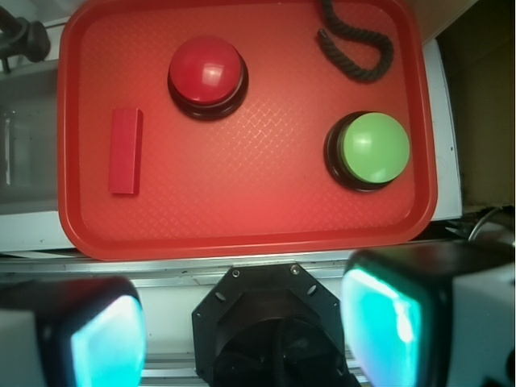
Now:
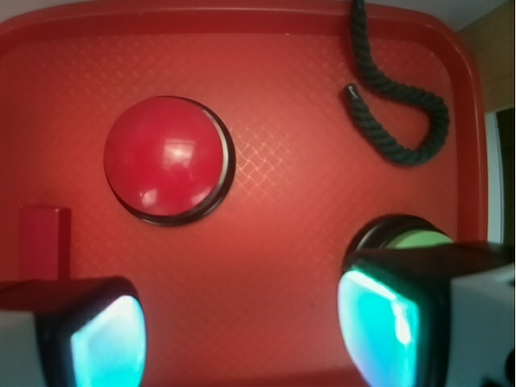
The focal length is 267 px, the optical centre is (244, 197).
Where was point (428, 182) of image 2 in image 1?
[383, 93]
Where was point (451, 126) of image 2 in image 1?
[398, 56]
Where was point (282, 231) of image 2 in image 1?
[280, 124]
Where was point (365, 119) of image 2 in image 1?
[332, 50]
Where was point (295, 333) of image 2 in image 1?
[291, 195]
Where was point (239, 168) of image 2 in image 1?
[251, 84]
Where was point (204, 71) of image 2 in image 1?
[228, 27]
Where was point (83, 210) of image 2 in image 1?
[151, 113]
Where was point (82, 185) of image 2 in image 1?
[151, 97]
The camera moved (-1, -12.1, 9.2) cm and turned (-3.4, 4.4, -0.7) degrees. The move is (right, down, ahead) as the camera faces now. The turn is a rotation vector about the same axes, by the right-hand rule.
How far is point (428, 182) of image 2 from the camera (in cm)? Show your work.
Match in image 1: (383, 93)
Lens distortion: too large to triangulate
Depth ≈ 20.2 cm
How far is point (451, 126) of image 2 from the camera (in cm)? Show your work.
Match in image 1: (398, 56)
Lens distortion: too large to triangulate
Depth ≈ 20.1 cm
